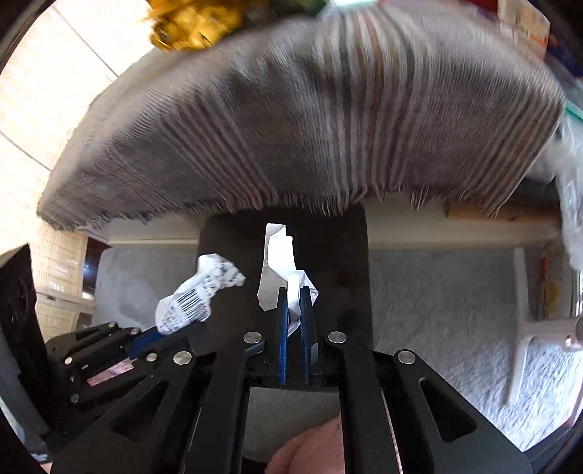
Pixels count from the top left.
| the crumpled plain white paper at <279, 255> distance to camera | 0.122 m |
| the pale shaggy rug at <437, 292> camera range | 0.353 m |
| point <112, 258> depth | 0.658 m |
| nearest pick (point <310, 267>, point <267, 398>) | point <310, 267> |
